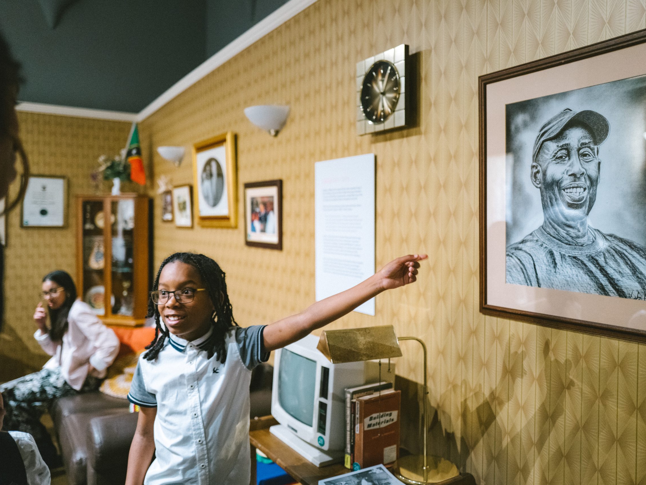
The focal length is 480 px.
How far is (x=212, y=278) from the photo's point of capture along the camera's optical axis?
1.57 metres

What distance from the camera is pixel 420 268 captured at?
6.36ft

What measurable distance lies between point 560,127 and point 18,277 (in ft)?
17.7

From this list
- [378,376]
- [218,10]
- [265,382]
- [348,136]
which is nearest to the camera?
[378,376]

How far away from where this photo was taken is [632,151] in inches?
49.4

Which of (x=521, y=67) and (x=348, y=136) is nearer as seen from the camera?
(x=521, y=67)

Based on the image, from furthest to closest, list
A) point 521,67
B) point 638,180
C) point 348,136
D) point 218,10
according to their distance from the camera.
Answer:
point 218,10 > point 348,136 > point 521,67 > point 638,180

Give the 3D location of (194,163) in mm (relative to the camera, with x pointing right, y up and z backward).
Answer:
(-1070, 658, -4018)

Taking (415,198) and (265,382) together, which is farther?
(265,382)

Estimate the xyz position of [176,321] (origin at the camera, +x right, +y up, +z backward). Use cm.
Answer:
(-44, -24, -146)

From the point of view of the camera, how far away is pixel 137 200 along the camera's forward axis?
5.14 meters

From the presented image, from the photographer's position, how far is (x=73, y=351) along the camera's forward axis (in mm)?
3159

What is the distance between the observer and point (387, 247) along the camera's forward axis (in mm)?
2108

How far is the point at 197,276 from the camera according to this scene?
1528mm

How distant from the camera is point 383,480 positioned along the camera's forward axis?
62.0 inches

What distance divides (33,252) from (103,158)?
1.24m

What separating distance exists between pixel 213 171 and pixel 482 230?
2515 millimetres

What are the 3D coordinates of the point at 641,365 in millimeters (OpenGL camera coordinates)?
(846, -326, -1264)

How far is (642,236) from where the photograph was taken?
4.09 feet

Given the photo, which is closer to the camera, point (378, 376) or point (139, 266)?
point (378, 376)

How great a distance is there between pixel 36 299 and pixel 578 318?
536cm

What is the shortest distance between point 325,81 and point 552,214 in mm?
1441

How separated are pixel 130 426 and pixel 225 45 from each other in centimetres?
343
